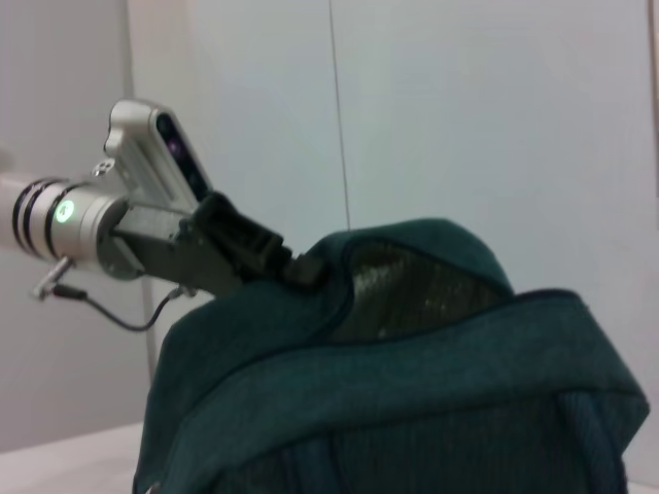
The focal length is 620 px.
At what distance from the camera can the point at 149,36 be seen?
1.052 metres

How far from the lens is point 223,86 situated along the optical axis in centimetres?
85.3

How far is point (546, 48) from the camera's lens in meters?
0.452

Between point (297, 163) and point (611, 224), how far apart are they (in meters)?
0.385

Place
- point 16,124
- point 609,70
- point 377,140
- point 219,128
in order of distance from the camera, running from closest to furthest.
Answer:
point 609,70
point 377,140
point 219,128
point 16,124

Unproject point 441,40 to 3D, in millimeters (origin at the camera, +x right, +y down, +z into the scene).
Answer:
(88, -176, 529)

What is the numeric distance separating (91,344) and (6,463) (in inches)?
20.05

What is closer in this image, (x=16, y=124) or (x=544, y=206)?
(x=544, y=206)

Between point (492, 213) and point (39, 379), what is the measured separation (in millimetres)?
928

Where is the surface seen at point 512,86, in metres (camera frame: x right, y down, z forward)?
(0.134, -0.124, 0.477)

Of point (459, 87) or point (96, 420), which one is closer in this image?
point (459, 87)

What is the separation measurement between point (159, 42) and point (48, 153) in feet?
1.039

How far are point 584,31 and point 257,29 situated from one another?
0.445m

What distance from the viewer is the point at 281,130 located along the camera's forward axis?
744 millimetres

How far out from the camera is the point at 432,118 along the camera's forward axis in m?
0.543

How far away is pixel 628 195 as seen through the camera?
416 mm

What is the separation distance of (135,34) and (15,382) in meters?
0.642

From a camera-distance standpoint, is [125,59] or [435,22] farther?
[125,59]

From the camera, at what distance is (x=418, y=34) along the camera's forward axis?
549 millimetres

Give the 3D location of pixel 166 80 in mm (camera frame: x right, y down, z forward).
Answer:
(-274, -272, 1011)

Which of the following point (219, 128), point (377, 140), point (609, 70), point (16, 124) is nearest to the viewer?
point (609, 70)

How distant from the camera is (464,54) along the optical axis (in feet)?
1.673

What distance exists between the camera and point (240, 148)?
32.68 inches
